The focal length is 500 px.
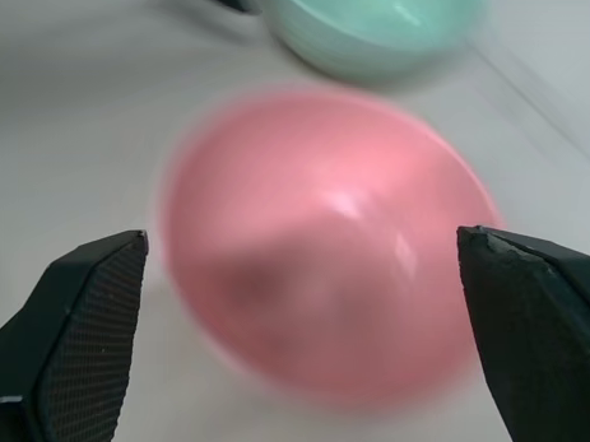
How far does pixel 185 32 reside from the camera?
28.0 cm

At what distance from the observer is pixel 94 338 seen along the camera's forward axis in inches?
2.86

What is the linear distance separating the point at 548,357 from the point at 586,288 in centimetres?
1.1

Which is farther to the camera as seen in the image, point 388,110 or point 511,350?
point 388,110

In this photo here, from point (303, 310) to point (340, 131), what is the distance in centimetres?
8.6

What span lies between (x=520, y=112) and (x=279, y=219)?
0.192 meters

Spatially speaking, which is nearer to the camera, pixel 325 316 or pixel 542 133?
pixel 325 316

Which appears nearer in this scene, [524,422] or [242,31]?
[524,422]

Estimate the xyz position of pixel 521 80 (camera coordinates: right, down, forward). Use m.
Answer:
(0.153, -0.095, 0.346)

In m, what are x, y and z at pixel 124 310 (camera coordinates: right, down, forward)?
(-0.030, 0.016, 0.087)

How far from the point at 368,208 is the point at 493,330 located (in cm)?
16.1

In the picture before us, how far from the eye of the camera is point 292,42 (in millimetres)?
288

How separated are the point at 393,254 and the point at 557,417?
0.171m

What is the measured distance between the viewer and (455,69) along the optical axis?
33.1 cm

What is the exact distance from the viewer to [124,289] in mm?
87

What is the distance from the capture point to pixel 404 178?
0.803ft

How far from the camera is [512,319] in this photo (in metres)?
0.082

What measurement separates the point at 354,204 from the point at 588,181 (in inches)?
6.45

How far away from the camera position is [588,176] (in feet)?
1.042

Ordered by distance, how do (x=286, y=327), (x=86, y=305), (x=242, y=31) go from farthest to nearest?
1. (x=242, y=31)
2. (x=286, y=327)
3. (x=86, y=305)

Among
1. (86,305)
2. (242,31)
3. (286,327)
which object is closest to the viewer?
(86,305)

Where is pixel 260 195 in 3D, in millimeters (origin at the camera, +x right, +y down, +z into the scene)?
(-16, -12, 233)

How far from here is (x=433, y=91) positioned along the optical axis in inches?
12.42
